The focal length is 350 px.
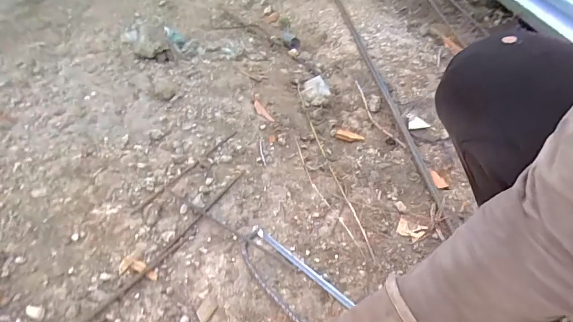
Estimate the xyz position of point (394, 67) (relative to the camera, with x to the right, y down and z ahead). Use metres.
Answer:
(0.336, -0.292, 1.079)

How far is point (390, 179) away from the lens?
2.500ft

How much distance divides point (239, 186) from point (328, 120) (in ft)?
1.074

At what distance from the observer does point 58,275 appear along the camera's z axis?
0.574 meters

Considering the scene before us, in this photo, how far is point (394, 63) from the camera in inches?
43.18

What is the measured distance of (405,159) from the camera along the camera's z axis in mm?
805

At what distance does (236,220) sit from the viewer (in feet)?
2.229

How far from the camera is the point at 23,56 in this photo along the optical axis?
1109 millimetres

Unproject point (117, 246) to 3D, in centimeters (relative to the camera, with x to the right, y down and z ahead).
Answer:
(-30.7, 15.5, 62.7)

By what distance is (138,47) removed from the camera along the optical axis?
3.358 feet

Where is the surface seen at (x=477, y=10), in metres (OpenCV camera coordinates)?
(0.711, -0.562, 1.289)

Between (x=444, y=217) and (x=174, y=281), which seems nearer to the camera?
(x=174, y=281)

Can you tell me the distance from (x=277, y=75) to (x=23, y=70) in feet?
2.547

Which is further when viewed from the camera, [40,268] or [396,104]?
[396,104]

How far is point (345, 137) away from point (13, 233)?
2.377 ft

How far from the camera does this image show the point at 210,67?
1.046m

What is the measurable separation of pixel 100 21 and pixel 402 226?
123.0cm

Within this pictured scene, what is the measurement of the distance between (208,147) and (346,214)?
36.0 centimetres

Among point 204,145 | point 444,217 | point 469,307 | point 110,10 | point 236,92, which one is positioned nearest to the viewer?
point 469,307

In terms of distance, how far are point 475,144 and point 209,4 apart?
1.372m

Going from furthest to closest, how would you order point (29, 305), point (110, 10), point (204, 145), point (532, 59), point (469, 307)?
point (110, 10), point (204, 145), point (29, 305), point (532, 59), point (469, 307)

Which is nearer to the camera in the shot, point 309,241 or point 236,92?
point 309,241

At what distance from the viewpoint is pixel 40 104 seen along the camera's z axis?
0.933m
